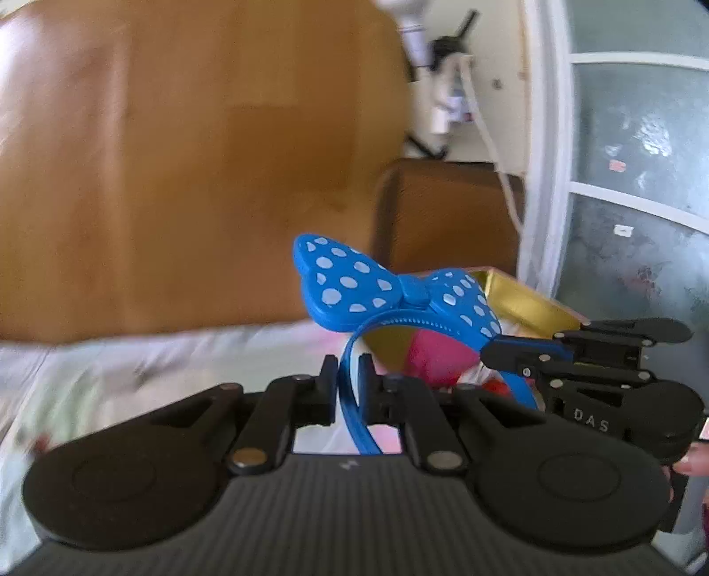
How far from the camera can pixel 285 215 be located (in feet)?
1.484

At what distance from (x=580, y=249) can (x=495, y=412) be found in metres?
0.632

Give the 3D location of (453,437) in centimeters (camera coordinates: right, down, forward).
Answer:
(2.4, 3.4, 6.6)

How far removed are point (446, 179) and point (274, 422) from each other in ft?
1.697

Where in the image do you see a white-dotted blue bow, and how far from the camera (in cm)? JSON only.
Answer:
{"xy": [390, 288], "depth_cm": 19.1}

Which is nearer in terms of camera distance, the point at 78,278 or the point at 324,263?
the point at 324,263

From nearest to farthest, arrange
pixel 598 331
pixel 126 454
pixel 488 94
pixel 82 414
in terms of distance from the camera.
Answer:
pixel 126 454
pixel 598 331
pixel 82 414
pixel 488 94

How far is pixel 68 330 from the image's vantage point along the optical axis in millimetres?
367

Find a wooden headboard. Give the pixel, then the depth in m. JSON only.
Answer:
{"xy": [200, 155], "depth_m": 0.369}

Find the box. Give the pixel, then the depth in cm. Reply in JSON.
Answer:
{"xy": [527, 301], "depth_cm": 46.2}

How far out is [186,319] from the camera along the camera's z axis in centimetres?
44.8

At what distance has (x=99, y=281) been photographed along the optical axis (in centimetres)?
36.9

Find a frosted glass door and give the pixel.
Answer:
[638,177]

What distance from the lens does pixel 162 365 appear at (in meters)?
0.370

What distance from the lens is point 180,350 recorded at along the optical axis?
15.98 inches

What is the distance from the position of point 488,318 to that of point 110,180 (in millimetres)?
447

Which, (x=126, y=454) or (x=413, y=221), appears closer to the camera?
(x=126, y=454)

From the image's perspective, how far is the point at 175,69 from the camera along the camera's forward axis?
312mm

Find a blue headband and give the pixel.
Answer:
(355, 412)

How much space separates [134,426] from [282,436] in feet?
0.118

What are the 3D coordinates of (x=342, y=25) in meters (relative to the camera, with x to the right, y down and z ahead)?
(-0.005, -0.379, 0.372)

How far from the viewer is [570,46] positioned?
415 mm
